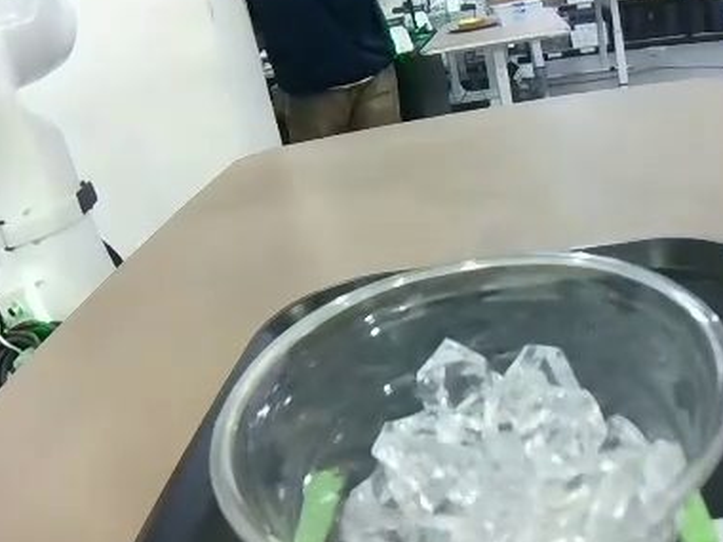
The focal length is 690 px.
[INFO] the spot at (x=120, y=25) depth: 5.4 ft.
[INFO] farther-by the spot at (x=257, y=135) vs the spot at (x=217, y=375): 4.9 ft.
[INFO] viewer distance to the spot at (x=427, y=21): 11.1 ft.
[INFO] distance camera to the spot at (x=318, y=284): 1.4 ft.
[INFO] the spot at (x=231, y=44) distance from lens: 5.7 ft.
